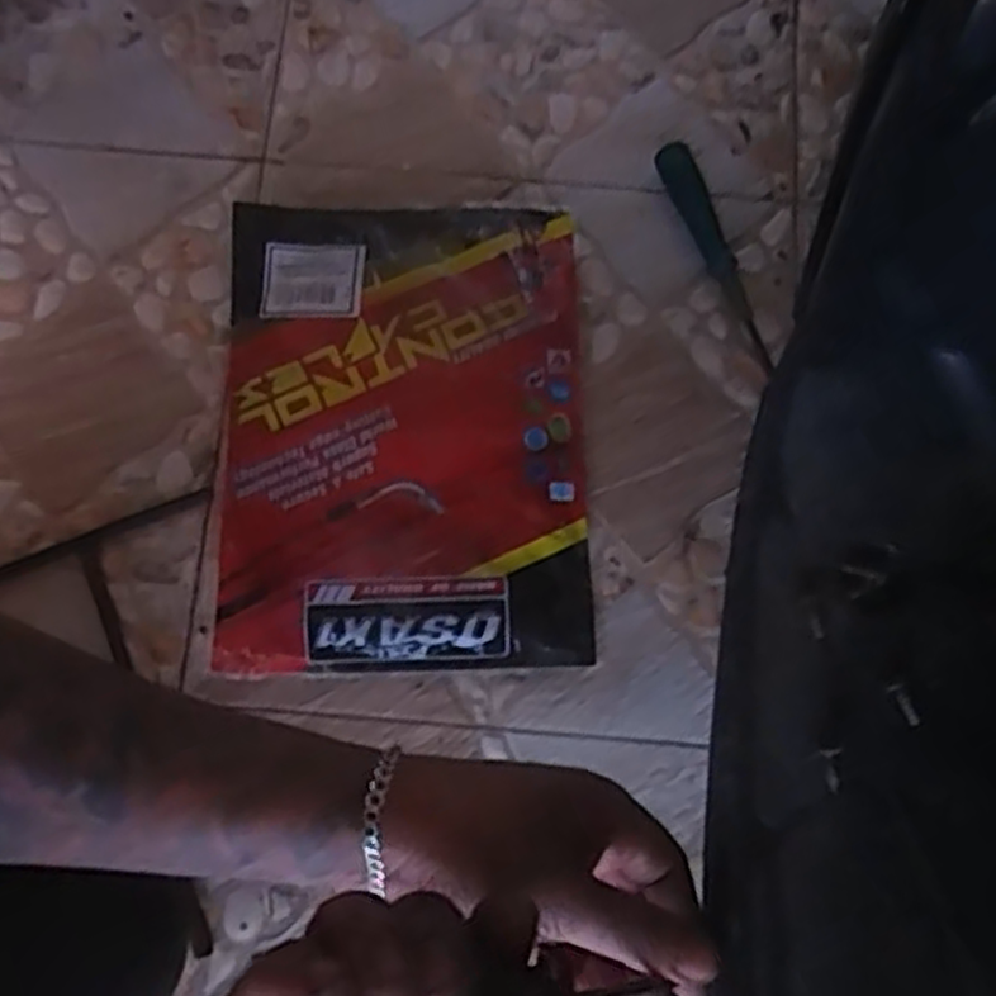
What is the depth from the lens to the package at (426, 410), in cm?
66.7
